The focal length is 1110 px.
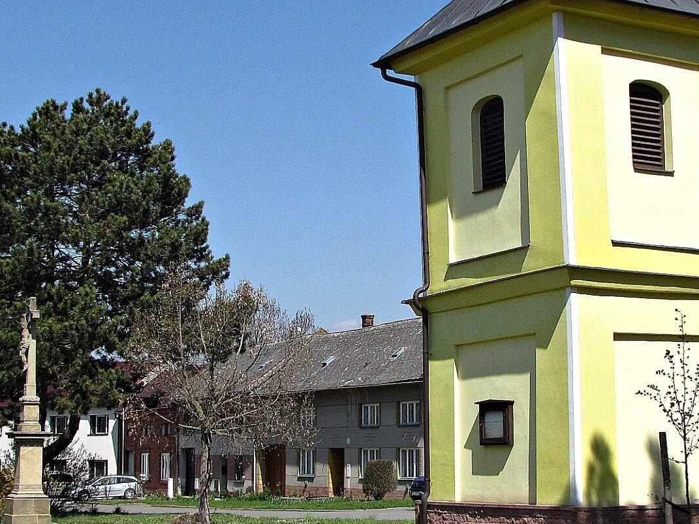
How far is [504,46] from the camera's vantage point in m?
16.6

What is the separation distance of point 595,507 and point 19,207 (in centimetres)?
2606

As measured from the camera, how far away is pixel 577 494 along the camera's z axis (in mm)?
14543

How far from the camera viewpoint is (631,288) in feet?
50.6

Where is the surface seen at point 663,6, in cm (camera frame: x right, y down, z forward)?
(457, -371, 1609)

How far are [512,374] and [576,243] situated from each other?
2.15 metres

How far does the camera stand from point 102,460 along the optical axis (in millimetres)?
56061

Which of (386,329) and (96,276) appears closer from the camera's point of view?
(96,276)

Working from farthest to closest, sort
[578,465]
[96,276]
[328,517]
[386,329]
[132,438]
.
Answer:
1. [132,438]
2. [386,329]
3. [96,276]
4. [328,517]
5. [578,465]

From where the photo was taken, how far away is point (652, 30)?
53.9ft

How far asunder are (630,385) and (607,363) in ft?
1.76

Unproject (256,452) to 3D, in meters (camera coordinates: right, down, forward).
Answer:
(-4.53, 9.28, 54.07)

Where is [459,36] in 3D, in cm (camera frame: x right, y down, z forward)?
(168, -345, 1708)

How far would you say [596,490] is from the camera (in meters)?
14.7

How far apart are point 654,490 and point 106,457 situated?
195 feet

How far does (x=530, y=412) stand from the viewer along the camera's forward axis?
15420mm

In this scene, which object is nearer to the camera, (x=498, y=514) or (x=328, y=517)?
(x=498, y=514)

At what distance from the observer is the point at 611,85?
1605 centimetres

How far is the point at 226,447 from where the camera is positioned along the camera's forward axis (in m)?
53.6

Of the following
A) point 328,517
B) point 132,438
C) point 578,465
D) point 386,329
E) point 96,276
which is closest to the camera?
point 578,465

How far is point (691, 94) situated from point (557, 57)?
2.50 metres

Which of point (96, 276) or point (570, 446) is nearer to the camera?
point (570, 446)

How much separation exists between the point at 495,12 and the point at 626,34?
6.39 ft
